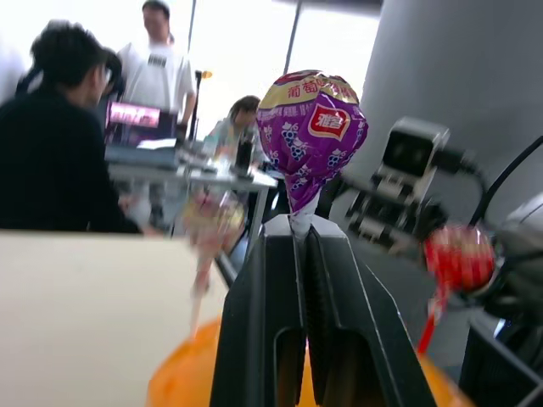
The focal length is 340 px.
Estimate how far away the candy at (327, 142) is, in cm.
9.2
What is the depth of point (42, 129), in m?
0.885
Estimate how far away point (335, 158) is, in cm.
9.0
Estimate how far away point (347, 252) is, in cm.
7.8
